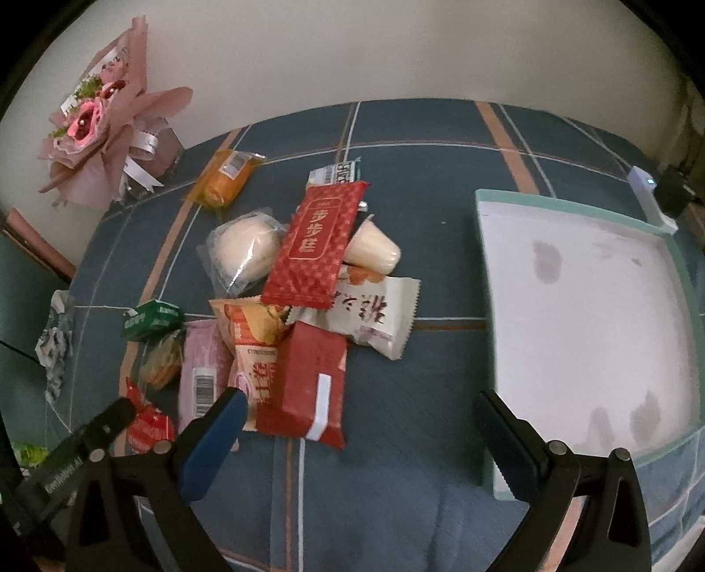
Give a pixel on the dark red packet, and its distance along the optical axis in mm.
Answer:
(309, 383), 157 mm

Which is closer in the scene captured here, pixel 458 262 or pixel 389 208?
pixel 458 262

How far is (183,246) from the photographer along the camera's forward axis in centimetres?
28.0

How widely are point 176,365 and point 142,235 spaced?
285 millimetres

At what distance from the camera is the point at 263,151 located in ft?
1.089

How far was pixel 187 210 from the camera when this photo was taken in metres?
0.311

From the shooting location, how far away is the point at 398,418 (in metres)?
0.171

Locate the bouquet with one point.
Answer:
(102, 119)

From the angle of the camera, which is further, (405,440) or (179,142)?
(179,142)

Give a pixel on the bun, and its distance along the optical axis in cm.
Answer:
[249,251], 20.5 cm

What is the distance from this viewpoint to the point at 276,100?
352 mm

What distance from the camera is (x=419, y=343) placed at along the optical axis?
0.621 feet

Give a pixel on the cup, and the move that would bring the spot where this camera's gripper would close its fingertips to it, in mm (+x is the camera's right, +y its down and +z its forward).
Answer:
[372,253], offset (11, -78, 69)

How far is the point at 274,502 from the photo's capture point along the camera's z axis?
0.157m

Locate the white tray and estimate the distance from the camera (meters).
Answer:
(586, 326), 0.164 meters

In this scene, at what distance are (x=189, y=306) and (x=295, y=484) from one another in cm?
19.9

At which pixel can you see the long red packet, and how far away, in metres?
(315, 247), 0.194 metres

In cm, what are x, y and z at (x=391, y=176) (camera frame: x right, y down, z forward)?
(3.6, -14.0, 26.0)

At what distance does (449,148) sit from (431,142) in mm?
25

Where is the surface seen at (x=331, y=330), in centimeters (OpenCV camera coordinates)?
(-1.8, 1.4, 18.9)

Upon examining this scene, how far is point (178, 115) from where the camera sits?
13.58 inches

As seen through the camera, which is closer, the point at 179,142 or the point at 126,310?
the point at 126,310

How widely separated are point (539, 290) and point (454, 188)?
0.426 feet
